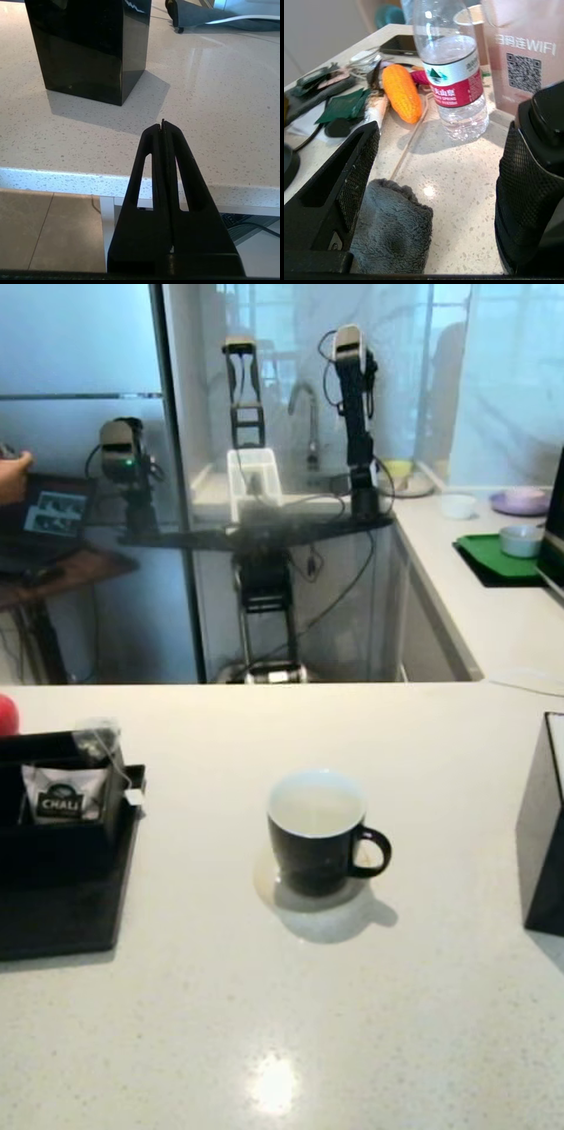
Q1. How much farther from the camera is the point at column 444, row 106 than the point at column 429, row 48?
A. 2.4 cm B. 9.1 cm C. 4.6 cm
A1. C

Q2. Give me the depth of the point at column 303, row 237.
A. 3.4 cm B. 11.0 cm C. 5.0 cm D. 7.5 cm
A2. D

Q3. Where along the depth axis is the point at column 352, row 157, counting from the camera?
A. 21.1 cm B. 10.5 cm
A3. B

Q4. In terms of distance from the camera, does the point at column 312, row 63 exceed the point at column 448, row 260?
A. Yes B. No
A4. A

